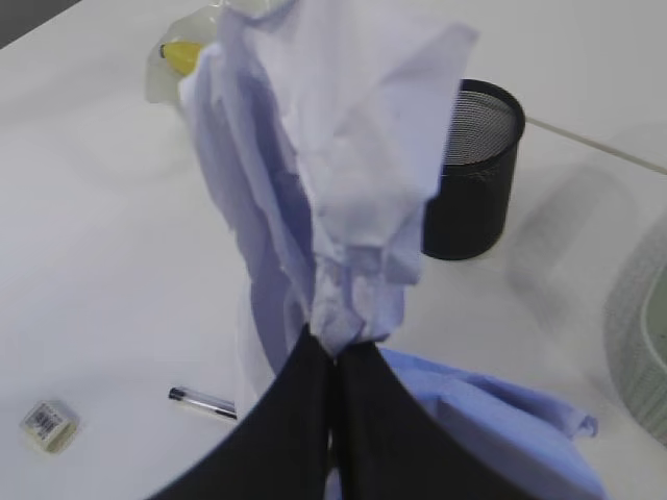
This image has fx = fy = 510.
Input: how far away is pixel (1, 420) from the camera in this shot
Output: 37.1 centimetres
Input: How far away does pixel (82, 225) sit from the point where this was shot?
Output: 47.6 centimetres
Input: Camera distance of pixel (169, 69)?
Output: 53.5 centimetres
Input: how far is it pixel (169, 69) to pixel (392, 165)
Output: 50.5 centimetres
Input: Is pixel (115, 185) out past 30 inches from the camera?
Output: no
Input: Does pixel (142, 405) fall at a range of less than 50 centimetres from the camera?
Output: yes
